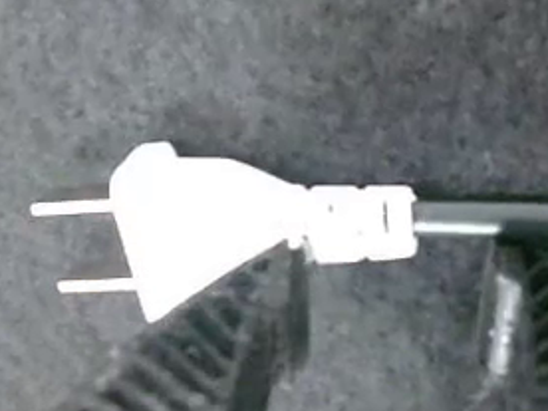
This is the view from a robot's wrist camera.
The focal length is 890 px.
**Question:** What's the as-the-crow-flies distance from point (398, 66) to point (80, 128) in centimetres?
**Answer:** 5.7 cm

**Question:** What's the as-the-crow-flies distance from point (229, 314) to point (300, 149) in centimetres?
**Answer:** 4.0 cm

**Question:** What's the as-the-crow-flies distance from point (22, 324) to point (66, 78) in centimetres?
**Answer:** 5.0 cm

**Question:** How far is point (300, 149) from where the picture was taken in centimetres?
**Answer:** 14.1 cm

